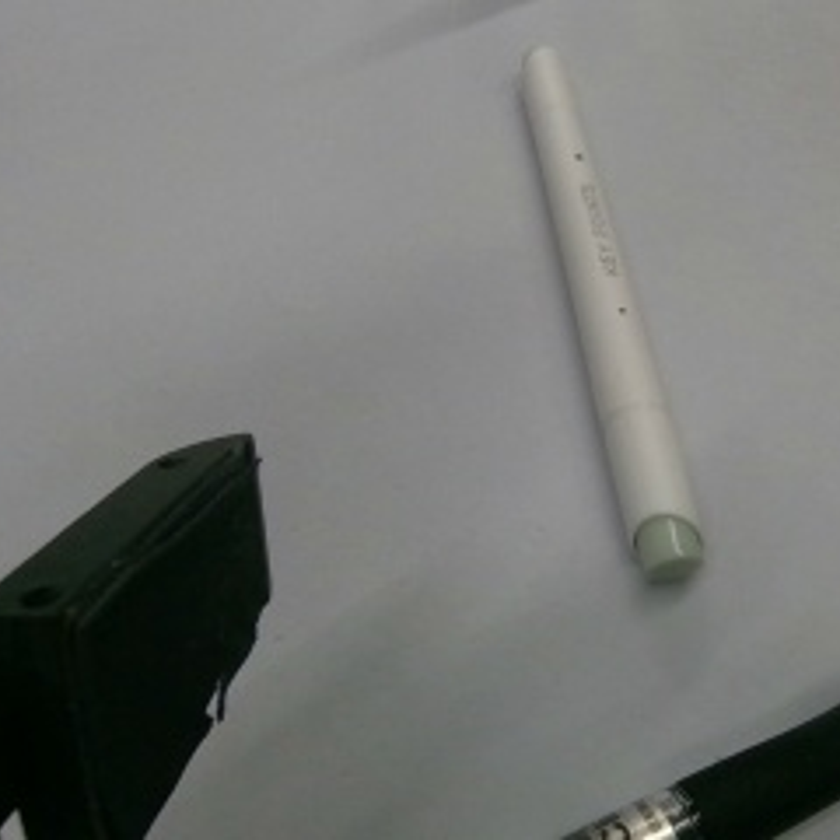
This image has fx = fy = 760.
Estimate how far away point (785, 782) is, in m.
0.105
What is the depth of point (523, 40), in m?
0.222
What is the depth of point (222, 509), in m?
0.079
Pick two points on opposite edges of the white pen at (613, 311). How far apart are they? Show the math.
Actual size ≈ 1.2 cm
Opposite edges: (578, 320), (636, 306)
Apparent size = √((636 − 578)² + (320 − 306)²) = 60 px
